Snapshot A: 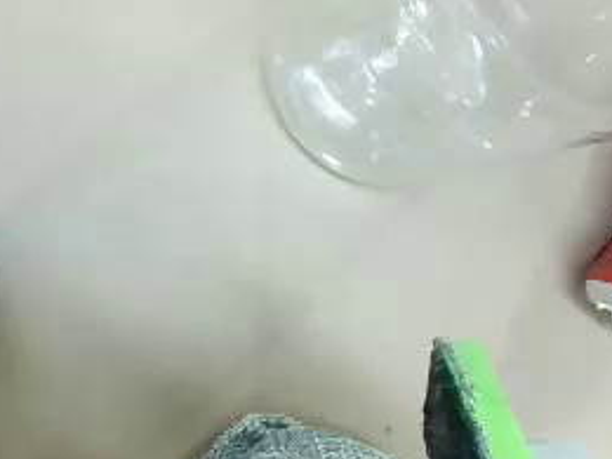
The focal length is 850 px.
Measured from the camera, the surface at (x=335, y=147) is twenty-seven centimetres away.
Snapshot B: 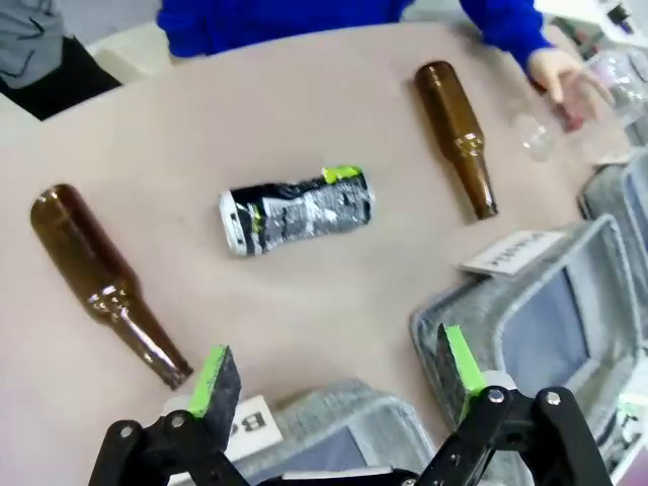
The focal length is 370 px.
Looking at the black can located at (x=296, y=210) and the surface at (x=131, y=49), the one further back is the surface at (x=131, y=49).
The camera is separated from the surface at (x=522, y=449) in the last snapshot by nine centimetres.
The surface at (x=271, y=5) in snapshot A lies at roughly twenty-seven centimetres from the camera.
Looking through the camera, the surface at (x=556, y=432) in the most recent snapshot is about seven centimetres away.
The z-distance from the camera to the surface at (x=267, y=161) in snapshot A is twenty-seven centimetres.
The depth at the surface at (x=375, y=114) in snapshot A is twenty-eight centimetres.
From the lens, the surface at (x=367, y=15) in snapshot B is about forty-five centimetres away.
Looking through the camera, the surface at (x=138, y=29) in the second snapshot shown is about one hundred twenty-three centimetres away.
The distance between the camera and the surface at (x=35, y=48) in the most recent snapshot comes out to sixty centimetres.
